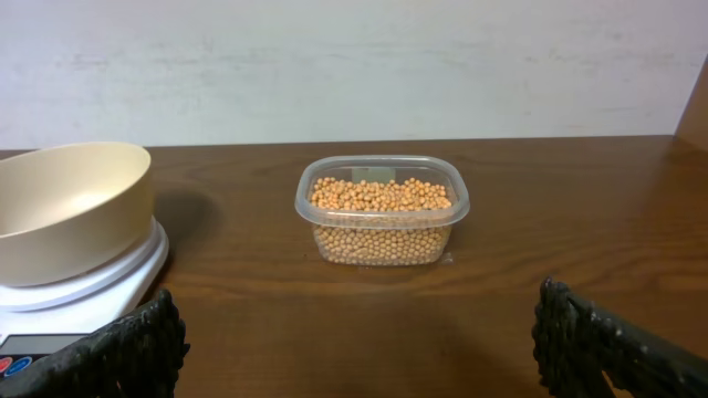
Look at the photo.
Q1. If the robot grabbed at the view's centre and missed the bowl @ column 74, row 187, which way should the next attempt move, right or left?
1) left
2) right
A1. 1

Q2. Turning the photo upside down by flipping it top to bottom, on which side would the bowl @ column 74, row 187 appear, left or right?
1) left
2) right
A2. 1

